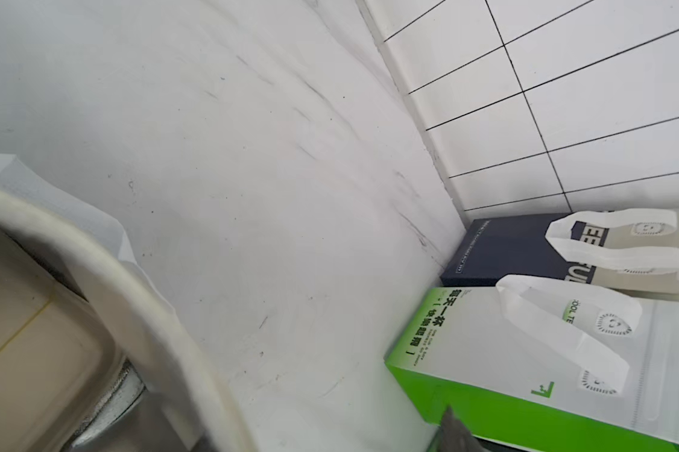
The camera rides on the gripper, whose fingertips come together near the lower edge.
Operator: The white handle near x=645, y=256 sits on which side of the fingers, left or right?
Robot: Right.
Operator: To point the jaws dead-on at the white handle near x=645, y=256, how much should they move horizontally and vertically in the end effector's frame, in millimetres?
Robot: Right by 292 mm; down by 120 mm.
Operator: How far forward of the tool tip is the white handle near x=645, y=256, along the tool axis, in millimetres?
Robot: 269 mm.
